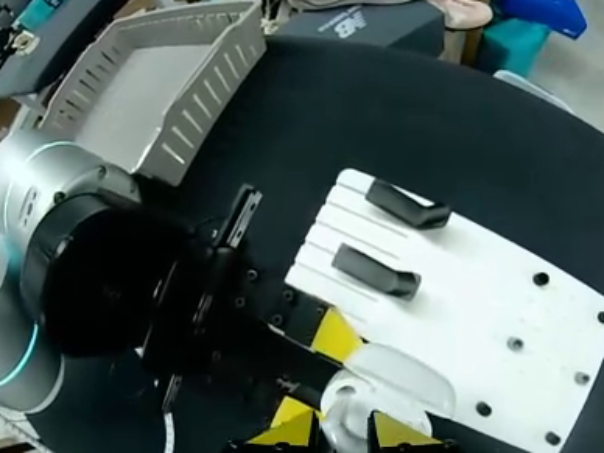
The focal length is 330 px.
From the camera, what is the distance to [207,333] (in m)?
0.154

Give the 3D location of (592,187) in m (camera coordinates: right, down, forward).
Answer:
(0.288, -0.058, 0.237)

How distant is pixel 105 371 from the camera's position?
32.4 centimetres

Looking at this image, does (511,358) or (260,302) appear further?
(511,358)

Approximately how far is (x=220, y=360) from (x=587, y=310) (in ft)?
0.974

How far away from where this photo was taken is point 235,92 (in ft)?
1.243

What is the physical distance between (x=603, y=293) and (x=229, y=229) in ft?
1.054

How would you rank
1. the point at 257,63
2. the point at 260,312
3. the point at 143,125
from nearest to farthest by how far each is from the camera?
the point at 260,312 → the point at 257,63 → the point at 143,125

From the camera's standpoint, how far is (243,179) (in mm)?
334

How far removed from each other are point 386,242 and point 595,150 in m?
0.266

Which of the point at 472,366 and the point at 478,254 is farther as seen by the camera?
the point at 478,254

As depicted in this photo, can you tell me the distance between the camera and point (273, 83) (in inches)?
14.46

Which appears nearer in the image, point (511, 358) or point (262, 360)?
point (262, 360)

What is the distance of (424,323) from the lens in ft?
0.790

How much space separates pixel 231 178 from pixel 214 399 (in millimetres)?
223

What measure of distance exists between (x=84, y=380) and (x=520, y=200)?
0.545m

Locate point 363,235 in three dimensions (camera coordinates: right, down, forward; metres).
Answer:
(0.052, 0.007, 0.275)

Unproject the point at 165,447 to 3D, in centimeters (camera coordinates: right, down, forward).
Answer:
(-15.6, 22.4, 27.1)

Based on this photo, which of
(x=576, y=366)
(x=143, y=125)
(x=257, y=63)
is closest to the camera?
(x=576, y=366)

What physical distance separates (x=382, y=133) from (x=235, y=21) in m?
0.250

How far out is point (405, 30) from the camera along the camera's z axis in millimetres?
508

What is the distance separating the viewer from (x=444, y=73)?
31.5 cm

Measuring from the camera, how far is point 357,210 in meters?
0.283
